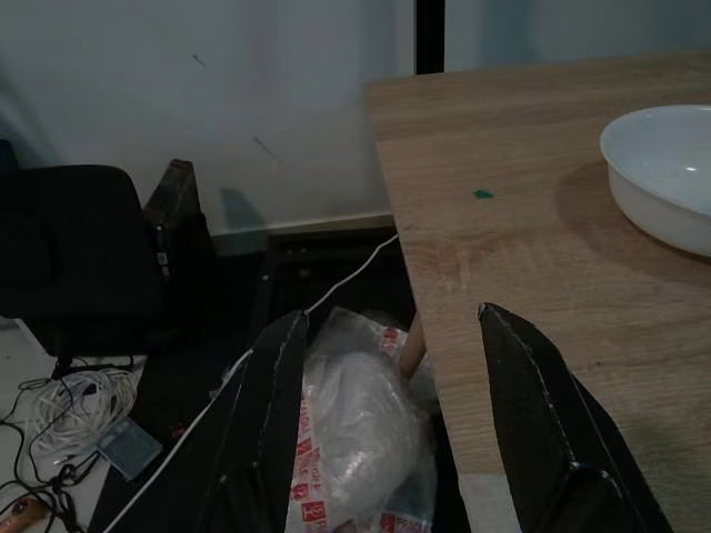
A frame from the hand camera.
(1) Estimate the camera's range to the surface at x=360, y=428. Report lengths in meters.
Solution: 0.684
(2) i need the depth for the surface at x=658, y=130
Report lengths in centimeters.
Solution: 32.6
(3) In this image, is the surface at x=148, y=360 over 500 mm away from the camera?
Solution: yes
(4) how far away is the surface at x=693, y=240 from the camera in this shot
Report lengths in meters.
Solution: 0.260
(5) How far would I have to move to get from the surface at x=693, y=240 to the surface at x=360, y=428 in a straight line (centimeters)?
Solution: 53.2
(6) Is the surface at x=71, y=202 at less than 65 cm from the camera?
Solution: no
